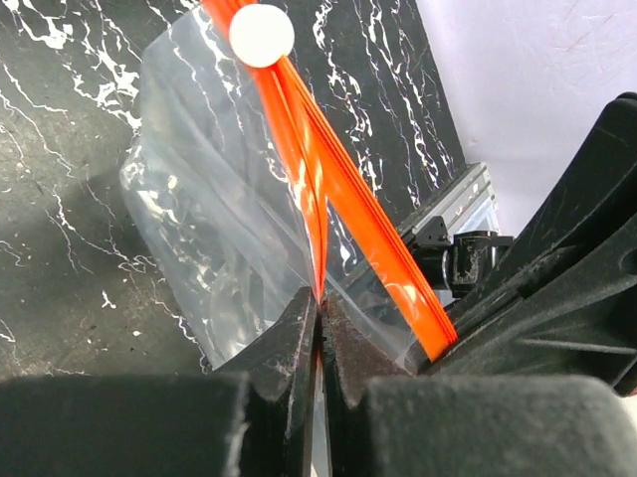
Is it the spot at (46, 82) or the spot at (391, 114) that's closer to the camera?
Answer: The spot at (46, 82), I think.
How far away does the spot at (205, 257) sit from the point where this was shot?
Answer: Looks like 37.7 centimeters.
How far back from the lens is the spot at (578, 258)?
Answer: The camera is 14.8 centimeters from the spot at (578, 258).
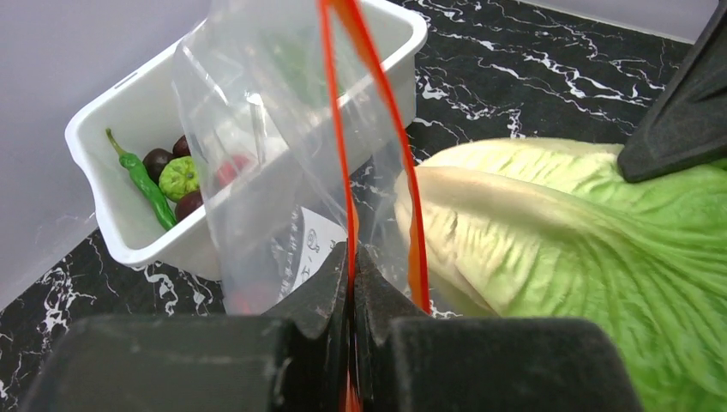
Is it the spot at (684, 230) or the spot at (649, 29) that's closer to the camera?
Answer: The spot at (684, 230), I think.
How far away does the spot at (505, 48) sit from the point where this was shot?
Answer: Looks like 56.6 centimeters.
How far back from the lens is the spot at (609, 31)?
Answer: The camera is 53.1 centimeters from the spot at (609, 31).
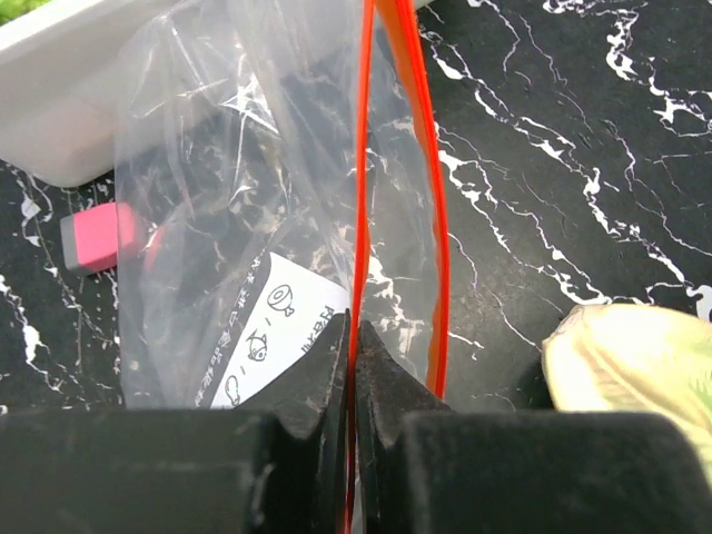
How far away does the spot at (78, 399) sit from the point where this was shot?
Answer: Looks like 32.3 centimeters.
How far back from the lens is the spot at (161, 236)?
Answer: The camera is 32.3 centimeters from the spot at (161, 236).
